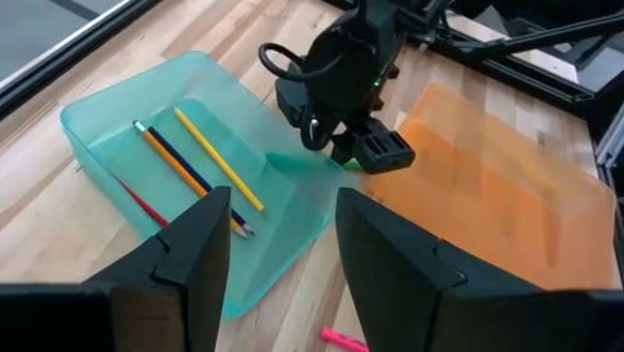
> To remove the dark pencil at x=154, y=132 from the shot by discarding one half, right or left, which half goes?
left
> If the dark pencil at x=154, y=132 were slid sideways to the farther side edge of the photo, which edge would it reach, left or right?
right
